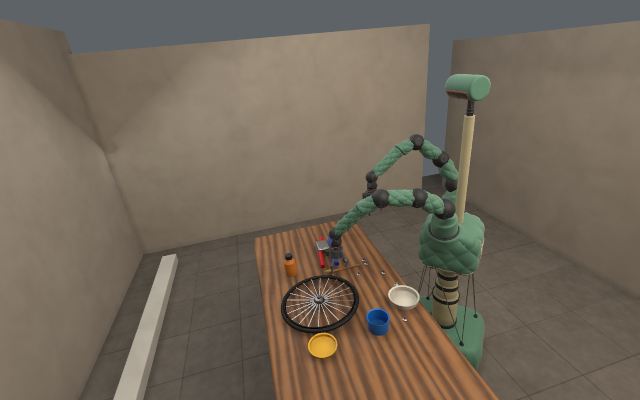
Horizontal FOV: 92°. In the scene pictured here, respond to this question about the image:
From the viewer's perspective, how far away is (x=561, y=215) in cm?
297.0

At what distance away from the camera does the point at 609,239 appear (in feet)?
8.528

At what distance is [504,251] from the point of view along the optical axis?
10.455 feet

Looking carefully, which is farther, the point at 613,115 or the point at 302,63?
the point at 302,63

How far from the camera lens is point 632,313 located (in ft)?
7.749

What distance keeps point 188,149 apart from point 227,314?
183.1 centimetres

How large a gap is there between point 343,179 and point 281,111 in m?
1.180

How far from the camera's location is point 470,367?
126.6 cm

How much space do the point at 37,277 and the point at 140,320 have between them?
87.0 cm

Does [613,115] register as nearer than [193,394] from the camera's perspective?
No

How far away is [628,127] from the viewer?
2324 millimetres

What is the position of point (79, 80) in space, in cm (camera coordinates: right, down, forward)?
(-227.7, -113.1, 295.1)

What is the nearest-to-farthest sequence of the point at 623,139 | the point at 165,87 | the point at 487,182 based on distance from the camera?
the point at 623,139
the point at 165,87
the point at 487,182

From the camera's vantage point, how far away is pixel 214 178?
364.0 centimetres

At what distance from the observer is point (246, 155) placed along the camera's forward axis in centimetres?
363.4

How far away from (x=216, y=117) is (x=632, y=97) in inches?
141.07

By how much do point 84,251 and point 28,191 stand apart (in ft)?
2.271

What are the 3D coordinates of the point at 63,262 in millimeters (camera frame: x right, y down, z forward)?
(-1860, 453, 2259)

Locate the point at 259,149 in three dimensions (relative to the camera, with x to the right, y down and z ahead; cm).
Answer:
(-70.8, -59.1, 364.7)

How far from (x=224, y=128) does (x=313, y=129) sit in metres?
1.018

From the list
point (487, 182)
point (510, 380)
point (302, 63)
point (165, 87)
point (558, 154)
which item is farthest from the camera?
point (487, 182)

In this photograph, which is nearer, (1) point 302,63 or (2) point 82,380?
(2) point 82,380

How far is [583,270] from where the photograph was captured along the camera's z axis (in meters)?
2.831
